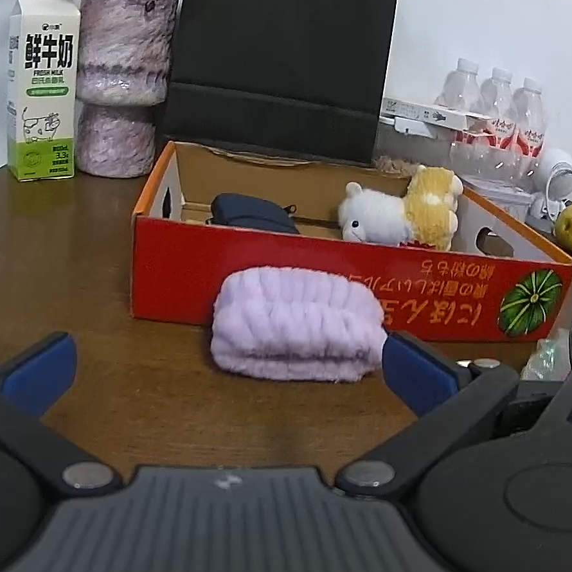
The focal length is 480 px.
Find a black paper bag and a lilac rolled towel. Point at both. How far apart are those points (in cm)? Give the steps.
Black paper bag: pixel (284, 46), depth ≈ 53.6 cm
Lilac rolled towel: pixel (297, 326), depth ≈ 24.1 cm
Offset across the image ≈ 25.8 cm
Depth offset = 53.6 - 24.1 = 29.5 cm
Total distance = sqrt(offset across the image^2 + depth offset^2) = sqrt(25.8^2 + 29.5^2) = 39.2 cm
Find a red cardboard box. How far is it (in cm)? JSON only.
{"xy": [361, 277], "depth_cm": 28.8}
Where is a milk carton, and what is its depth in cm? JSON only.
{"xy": [43, 85], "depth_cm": 50.6}
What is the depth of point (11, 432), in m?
0.07
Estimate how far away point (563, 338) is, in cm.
23.2
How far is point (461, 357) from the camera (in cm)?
29.5
